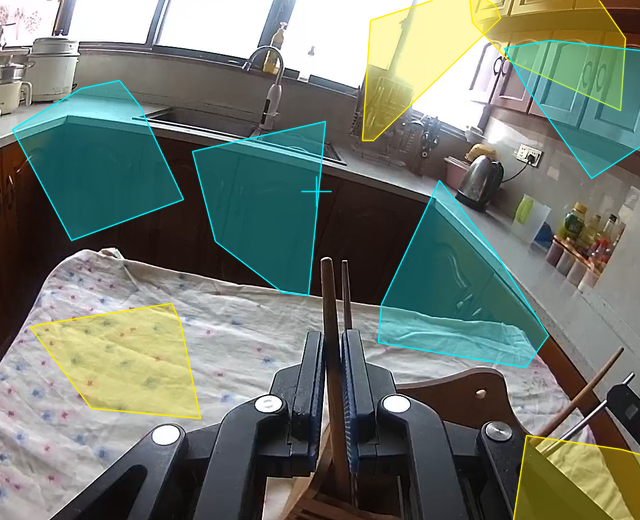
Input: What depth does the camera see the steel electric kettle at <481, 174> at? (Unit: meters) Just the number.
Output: 1.21
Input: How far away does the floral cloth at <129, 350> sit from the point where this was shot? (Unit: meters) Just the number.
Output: 0.31
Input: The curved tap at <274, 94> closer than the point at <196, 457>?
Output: No
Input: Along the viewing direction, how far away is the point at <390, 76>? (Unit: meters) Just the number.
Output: 1.32
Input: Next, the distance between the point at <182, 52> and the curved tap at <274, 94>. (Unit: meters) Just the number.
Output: 0.67
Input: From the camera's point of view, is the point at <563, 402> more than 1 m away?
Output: No
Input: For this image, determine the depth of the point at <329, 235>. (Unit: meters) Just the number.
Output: 1.22
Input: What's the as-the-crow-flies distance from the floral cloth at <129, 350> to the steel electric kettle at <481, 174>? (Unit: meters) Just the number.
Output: 1.32
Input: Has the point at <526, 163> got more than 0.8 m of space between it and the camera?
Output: Yes
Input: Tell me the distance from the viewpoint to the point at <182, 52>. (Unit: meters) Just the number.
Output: 1.43
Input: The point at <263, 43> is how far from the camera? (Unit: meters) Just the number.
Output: 1.46
